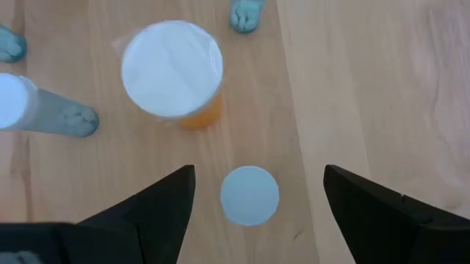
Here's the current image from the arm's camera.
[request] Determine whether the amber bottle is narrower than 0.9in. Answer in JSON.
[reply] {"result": false}
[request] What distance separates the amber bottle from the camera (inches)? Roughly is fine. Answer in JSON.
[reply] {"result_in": 4}
